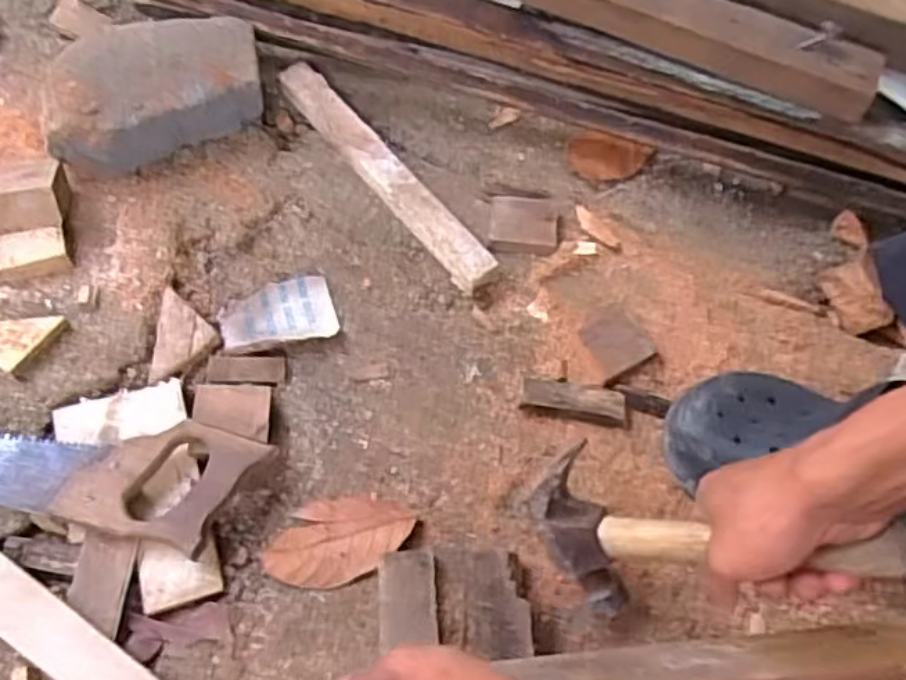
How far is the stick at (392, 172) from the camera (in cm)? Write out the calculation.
Opposite edges: (288, 65), (485, 282)
True size ≈ 27.4 cm
Size in the image = √((485 − 288)² + (282 − 65)²) = 293 px
Focal length ≈ 810 px
Distance from the camera = focal length × true size ÷ size in the image = 810 × 27.4 ÷ 293 = 75.7 cm
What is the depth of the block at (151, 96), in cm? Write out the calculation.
Opposite edges: (41, 96), (262, 96)
True size ≈ 21.2 cm
Size in the image = 262 − 41 = 221 px
Distance from the camera = focal length × true size ÷ size in the image = 810 × 21.2 ÷ 221 = 77.7 cm
